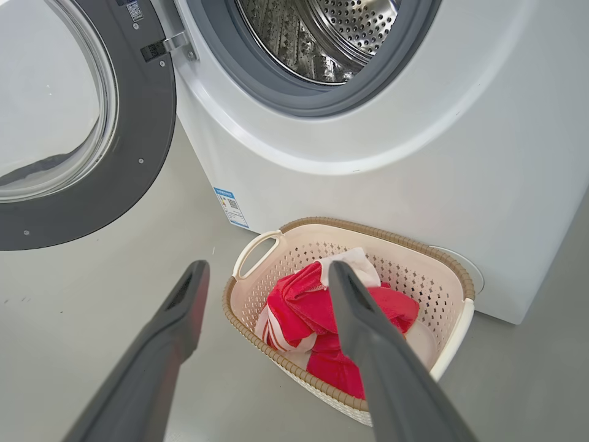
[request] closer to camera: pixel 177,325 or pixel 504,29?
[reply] pixel 177,325
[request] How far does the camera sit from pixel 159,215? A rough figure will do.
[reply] around 0.99 m
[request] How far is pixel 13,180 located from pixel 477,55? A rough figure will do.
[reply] around 0.58 m
